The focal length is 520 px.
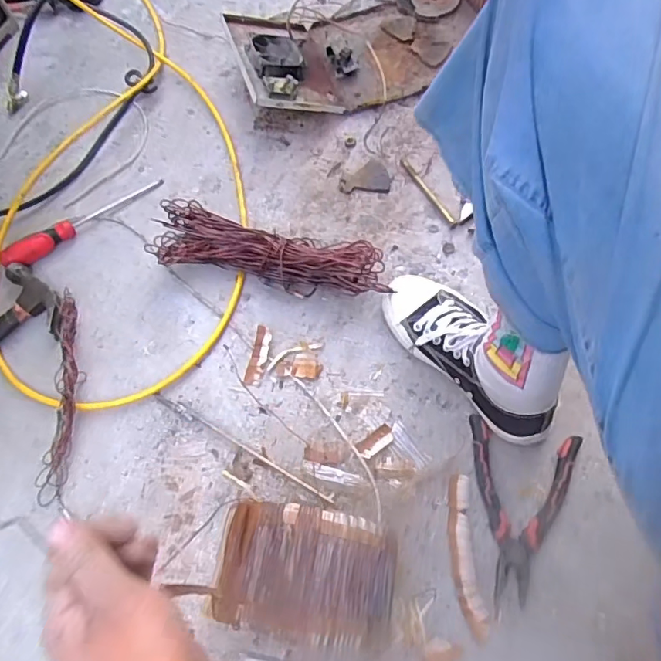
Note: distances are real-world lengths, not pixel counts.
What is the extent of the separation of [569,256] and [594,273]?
0.067 ft

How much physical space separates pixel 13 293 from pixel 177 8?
0.597 metres

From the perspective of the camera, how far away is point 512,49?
1.010ft

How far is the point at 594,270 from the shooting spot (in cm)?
33.4

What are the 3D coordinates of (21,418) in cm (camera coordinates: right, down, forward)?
(-37.3, 10.7, 62.4)

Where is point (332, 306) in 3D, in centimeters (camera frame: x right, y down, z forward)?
(0.3, -3.2, 68.8)

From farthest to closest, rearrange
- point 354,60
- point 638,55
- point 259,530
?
point 354,60 > point 259,530 > point 638,55

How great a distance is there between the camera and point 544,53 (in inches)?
11.40

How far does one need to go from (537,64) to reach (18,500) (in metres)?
0.658

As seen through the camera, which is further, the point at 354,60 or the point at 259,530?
the point at 354,60

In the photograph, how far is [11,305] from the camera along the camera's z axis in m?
0.688

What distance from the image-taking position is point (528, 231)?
365 millimetres

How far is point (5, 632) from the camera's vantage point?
536mm

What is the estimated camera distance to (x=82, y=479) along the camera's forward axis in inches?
23.60

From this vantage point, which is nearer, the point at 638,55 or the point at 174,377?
the point at 638,55

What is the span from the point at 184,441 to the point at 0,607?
248mm

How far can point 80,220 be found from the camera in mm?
739

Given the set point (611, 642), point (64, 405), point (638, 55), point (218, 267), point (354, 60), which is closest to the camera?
point (638, 55)

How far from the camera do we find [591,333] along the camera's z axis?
14.04 inches

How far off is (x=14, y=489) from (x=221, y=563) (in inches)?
12.45

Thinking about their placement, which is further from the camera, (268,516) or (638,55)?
(268,516)

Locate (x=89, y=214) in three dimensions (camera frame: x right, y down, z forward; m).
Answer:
(-0.346, -0.167, 0.745)

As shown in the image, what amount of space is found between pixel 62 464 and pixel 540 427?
1.763 ft
